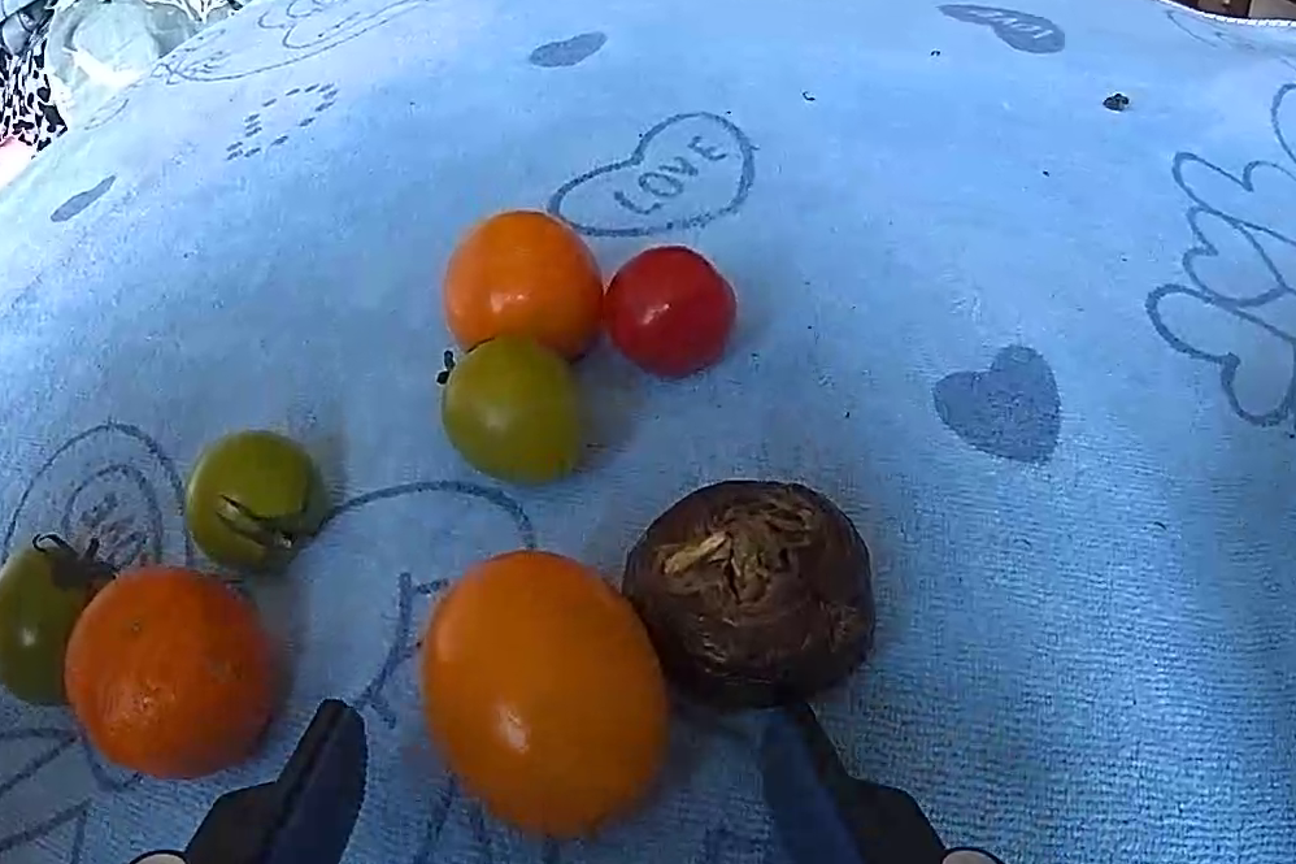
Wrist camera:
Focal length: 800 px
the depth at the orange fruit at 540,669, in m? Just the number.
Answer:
0.106
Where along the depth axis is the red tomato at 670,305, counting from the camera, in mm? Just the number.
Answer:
163
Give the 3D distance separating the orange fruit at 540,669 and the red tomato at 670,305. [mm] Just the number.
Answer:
90
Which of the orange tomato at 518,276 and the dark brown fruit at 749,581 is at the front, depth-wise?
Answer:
dark brown fruit
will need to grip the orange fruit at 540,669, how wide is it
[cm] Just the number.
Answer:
3.4
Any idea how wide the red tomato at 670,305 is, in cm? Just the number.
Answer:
2.8
